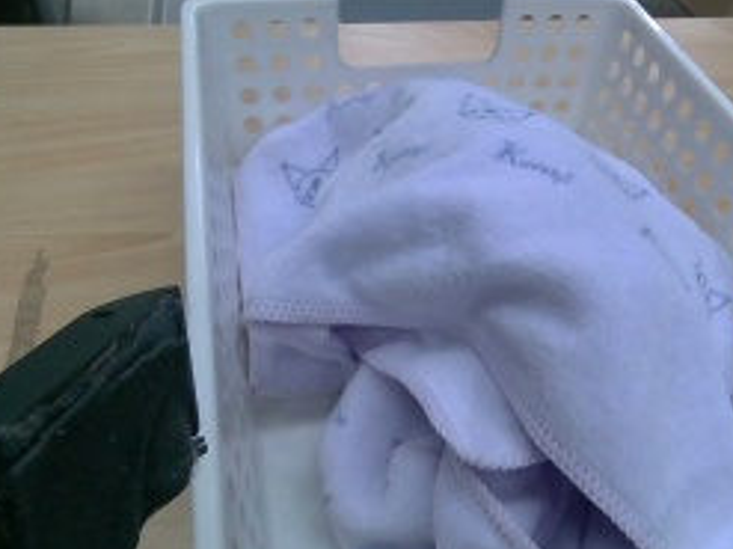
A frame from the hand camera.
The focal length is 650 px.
**Ranking the spot at pixel x=479, y=520 and the spot at pixel x=393, y=485 by distance from the camera, which comes out farther? Tell me briefly.**
It would be the spot at pixel x=393, y=485.

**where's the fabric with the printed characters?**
in the white basket

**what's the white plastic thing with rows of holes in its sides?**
a storage basket

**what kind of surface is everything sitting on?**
light wood tabletop

